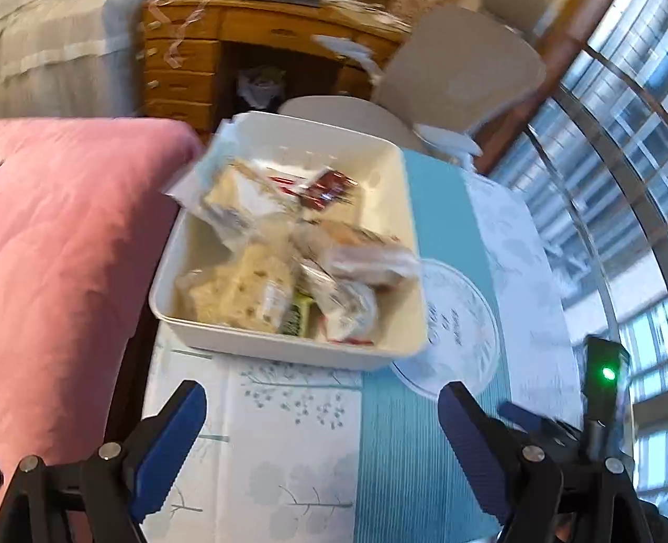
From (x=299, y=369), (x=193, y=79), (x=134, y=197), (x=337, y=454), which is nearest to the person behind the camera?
(x=337, y=454)

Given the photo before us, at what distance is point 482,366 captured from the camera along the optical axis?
1.274 ft

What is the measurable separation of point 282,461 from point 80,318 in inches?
15.82

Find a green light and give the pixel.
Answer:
(605, 376)

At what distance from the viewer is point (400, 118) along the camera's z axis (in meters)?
1.04

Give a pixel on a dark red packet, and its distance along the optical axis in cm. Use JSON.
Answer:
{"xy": [327, 187], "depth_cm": 43.1}

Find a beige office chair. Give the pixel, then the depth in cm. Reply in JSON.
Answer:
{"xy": [456, 64], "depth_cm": 78.6}

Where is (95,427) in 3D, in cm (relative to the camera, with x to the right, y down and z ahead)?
(-42.9, 27.1, 41.0)

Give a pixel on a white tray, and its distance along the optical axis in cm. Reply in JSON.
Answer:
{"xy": [393, 352], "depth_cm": 26.8}

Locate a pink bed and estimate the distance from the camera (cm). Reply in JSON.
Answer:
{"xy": [48, 258], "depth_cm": 40.5}

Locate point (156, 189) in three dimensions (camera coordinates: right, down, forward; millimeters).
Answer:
(-369, -180, 590)

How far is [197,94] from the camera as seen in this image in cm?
114.3

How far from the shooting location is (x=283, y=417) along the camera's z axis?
0.29m

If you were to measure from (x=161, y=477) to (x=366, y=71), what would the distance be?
1246 mm

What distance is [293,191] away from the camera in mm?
430

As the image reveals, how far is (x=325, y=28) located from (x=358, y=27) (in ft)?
0.37

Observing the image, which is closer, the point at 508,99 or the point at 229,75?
the point at 508,99

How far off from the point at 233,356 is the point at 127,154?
0.54 m

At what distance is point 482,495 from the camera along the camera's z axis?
0.223ft

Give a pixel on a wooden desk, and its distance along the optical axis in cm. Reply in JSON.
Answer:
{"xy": [195, 59], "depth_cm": 99.5}

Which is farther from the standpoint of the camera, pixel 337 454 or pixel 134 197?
pixel 134 197

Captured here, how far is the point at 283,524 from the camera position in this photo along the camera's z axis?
0.761 feet

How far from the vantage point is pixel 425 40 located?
0.84 metres
